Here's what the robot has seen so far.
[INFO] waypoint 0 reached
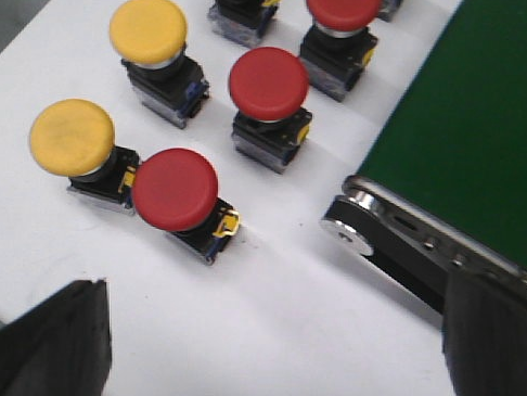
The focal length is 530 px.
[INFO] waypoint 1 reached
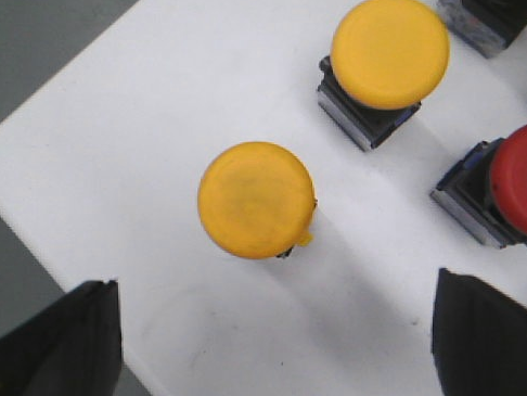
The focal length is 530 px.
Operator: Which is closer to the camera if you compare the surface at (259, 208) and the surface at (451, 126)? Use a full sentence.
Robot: Comparing how far the surface at (259, 208) and the surface at (451, 126) are from the camera, the nearer is the surface at (259, 208).
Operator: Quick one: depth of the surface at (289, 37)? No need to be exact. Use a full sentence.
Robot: The distance between the lens and the surface at (289, 37) is 25 cm.
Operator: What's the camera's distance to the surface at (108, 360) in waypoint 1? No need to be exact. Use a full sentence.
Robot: Looking through the camera, the surface at (108, 360) in waypoint 1 is about 11 cm away.
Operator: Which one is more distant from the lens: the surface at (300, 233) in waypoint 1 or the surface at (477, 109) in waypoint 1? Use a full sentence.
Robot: Of the surface at (300, 233) in waypoint 1 and the surface at (477, 109) in waypoint 1, the more remote from the camera is the surface at (477, 109) in waypoint 1.
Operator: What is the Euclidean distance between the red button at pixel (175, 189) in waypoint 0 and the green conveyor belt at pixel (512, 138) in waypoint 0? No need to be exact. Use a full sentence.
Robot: A string stretched from the red button at pixel (175, 189) in waypoint 0 to the green conveyor belt at pixel (512, 138) in waypoint 0 would measure 15 cm.
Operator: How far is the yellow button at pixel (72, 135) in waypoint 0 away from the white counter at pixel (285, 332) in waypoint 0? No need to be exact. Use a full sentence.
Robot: Going straight from the yellow button at pixel (72, 135) in waypoint 0 to the white counter at pixel (285, 332) in waypoint 0 covers 15 cm.
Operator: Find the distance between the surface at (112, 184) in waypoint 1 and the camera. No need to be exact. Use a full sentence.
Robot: Relative to the camera, the surface at (112, 184) in waypoint 1 sits at a depth of 25 cm.
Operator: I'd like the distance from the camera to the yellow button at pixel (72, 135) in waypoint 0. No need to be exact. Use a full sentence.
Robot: The distance between the camera and the yellow button at pixel (72, 135) in waypoint 0 comes out to 24 cm.
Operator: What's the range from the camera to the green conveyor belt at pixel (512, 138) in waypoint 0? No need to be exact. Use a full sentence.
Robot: The distance from the camera to the green conveyor belt at pixel (512, 138) in waypoint 0 is 24 cm.
